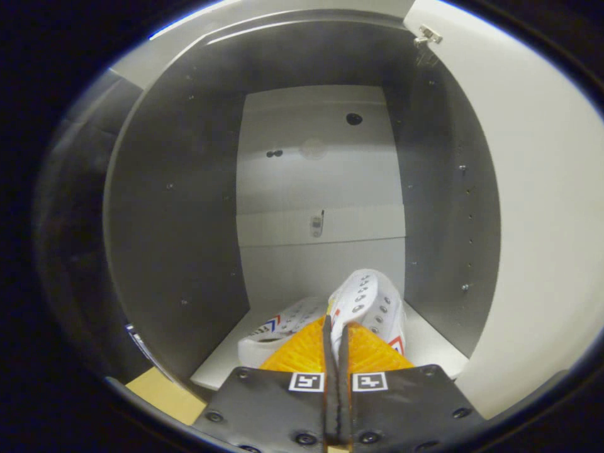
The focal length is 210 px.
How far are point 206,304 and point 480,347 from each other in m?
0.35

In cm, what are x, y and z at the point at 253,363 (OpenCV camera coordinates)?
(-6.1, 16.4, 16.8)

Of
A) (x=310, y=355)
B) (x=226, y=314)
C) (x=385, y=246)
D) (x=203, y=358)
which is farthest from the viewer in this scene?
(x=385, y=246)

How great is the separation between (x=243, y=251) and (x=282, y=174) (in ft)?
0.64

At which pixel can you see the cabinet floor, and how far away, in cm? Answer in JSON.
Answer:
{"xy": [427, 346], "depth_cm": 18.9}

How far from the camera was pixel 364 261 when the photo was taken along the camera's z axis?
1.259 ft

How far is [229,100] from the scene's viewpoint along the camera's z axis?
0.34 m

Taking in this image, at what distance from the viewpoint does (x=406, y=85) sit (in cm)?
25.5

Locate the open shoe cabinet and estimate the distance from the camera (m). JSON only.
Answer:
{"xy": [175, 207], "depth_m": 0.224}

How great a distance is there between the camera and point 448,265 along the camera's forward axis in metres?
0.21

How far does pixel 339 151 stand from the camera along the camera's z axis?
1.302 feet

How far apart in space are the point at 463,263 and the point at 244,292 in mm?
392

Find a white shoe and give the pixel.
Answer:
(370, 302)

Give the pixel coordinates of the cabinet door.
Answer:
[553, 207]

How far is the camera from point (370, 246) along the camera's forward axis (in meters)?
0.38

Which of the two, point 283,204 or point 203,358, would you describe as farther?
point 283,204

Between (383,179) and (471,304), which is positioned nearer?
(471,304)

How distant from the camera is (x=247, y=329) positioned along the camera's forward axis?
30.9 centimetres

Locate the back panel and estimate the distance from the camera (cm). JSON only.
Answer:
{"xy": [320, 189], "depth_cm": 39.8}

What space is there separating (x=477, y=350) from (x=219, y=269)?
0.39 metres

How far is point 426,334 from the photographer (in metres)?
0.22

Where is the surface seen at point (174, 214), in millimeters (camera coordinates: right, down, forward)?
(-160, -19, 221)
